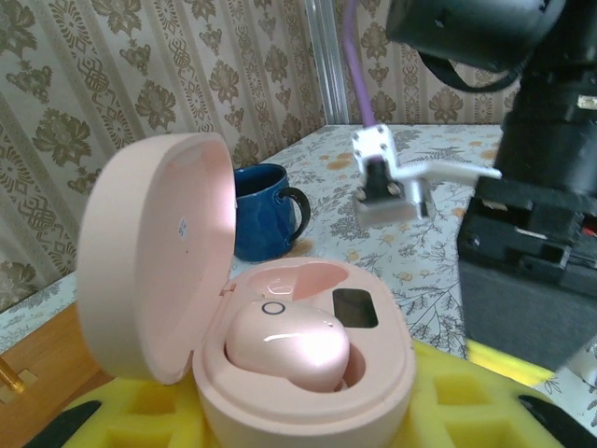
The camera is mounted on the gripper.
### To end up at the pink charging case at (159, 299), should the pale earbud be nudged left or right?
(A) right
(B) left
B

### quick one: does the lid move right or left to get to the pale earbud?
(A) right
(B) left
A

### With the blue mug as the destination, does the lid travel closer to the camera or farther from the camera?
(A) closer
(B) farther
B

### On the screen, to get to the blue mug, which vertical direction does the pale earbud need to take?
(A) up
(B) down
A

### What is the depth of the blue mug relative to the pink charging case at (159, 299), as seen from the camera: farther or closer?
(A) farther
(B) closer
A

